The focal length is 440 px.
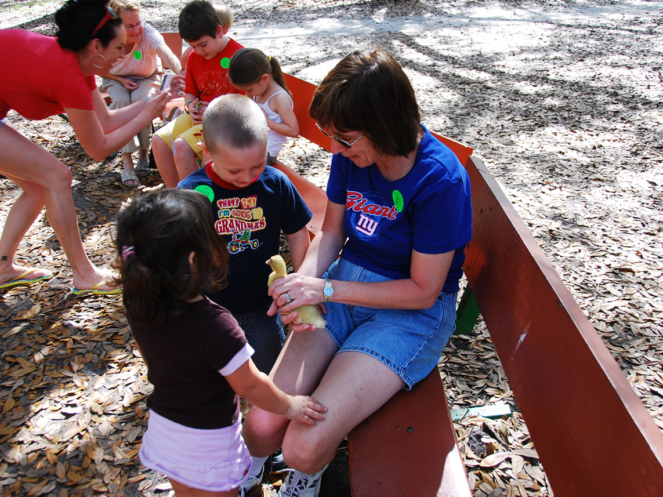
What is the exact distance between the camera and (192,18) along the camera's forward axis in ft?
12.3

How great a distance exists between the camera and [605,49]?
8.86m

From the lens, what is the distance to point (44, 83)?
271 centimetres

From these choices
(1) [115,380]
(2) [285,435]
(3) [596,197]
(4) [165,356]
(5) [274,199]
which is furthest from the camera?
(3) [596,197]

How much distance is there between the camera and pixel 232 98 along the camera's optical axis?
2.23m

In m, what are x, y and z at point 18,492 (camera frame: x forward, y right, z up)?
(2.20, -1.58, -1.23)

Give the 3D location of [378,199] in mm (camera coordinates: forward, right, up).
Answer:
(2116, 225, 234)

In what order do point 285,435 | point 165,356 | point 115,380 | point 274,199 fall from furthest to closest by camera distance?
point 115,380 > point 274,199 > point 285,435 > point 165,356

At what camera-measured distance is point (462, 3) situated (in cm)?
1342

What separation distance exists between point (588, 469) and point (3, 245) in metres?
3.94

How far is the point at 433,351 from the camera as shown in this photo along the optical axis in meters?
2.05

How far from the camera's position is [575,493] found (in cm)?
137

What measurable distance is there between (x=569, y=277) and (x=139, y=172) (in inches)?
180

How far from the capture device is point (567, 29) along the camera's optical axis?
33.8 ft

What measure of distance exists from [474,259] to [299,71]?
6583mm

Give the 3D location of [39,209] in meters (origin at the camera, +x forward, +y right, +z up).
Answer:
(3.41, -2.28, 0.30)

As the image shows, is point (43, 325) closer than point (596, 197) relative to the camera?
Yes

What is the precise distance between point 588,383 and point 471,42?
389 inches

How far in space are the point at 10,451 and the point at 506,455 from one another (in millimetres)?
2669

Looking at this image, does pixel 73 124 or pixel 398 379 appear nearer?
pixel 398 379

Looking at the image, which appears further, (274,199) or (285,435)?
(274,199)

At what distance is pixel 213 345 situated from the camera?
4.87 feet

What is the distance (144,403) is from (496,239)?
225cm
